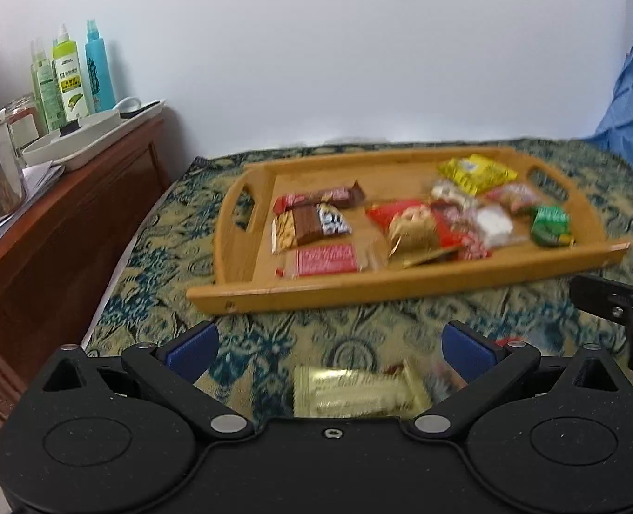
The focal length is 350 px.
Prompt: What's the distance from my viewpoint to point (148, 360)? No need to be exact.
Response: 3 inches

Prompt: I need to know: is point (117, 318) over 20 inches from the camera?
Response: No

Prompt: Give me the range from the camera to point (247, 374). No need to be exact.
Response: 8 inches

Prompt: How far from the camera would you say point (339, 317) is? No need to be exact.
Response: 10 inches

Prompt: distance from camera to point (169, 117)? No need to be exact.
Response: 23 inches

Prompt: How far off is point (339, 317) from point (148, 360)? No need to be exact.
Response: 7 inches

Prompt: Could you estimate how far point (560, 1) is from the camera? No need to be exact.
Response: 16 inches

